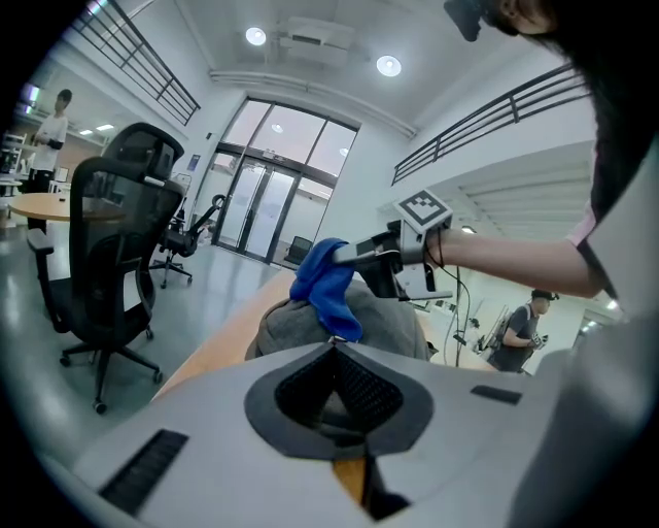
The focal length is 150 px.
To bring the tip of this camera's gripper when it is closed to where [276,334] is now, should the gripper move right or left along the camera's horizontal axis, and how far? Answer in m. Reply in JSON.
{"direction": "left", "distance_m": 0.082}

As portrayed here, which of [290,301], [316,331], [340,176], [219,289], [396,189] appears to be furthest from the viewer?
[340,176]

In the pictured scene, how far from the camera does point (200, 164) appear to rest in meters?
2.964

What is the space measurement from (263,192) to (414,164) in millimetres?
3702

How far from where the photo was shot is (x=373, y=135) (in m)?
3.524

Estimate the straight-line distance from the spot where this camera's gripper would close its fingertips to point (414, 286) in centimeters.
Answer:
13.2

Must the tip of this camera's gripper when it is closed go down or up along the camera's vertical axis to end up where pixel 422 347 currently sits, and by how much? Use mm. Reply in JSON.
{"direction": "down", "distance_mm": 101}

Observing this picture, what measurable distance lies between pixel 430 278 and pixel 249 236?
4.311 metres

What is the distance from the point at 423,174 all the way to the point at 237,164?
446.4cm

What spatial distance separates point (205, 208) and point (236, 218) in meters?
1.031

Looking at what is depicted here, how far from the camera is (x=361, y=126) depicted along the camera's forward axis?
135.68 inches

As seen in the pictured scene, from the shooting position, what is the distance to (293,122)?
3449mm

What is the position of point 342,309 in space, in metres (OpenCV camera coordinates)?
(0.017, 0.071, 0.240)

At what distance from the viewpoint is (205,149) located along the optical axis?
2887 millimetres

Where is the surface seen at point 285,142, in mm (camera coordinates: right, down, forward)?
(-1254, -3317, 3519)

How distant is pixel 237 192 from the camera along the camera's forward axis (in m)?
3.557

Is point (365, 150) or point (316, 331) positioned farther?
point (365, 150)

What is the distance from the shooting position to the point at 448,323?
3.236 m

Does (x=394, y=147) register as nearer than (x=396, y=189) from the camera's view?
No

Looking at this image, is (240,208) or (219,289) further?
(240,208)

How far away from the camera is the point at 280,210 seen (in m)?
3.797

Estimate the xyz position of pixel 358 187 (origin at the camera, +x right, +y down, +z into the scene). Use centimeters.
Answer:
(68.9, -198.7, 372.3)

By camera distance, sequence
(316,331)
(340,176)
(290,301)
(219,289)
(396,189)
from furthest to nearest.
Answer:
(340,176)
(396,189)
(219,289)
(290,301)
(316,331)

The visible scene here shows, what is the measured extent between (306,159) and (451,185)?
3482mm

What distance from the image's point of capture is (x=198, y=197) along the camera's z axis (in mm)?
3364

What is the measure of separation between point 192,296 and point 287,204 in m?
3.108

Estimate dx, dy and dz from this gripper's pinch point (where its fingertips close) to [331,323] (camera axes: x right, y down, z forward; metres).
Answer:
(-0.009, 0.037, 0.121)
